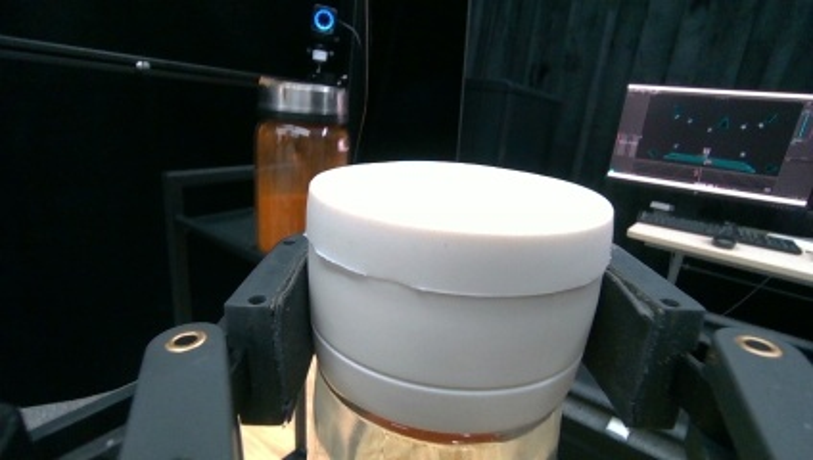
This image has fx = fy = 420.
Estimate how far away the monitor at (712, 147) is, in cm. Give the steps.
Actual span: about 40.3 cm
Edge pixels: (709, 193), (716, 90)
Apparent span = sqrt((716 - 709)^2 + (193 - 90)^2) = 103 px
Distance from the camera = focal length * actual span / apparent span = 420 * 40.3 / 103 = 164.3 cm
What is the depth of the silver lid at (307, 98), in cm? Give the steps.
Actual span: about 4.9 cm
Edge pixels: (260, 93), (346, 103)
Apparent span = sqrt((346 - 260)^2 + (103 - 93)^2) = 87 px
Distance from the camera = focal length * actual span / apparent span = 420 * 4.9 / 87 = 23.7 cm
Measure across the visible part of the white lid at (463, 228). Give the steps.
Actual span: about 5.3 cm
Edge pixels: (308, 218), (610, 239)
Apparent span = sqrt((610 - 308)^2 + (239 - 218)^2) = 303 px
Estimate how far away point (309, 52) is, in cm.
126.1
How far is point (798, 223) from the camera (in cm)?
159.3
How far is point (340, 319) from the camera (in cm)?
7.4
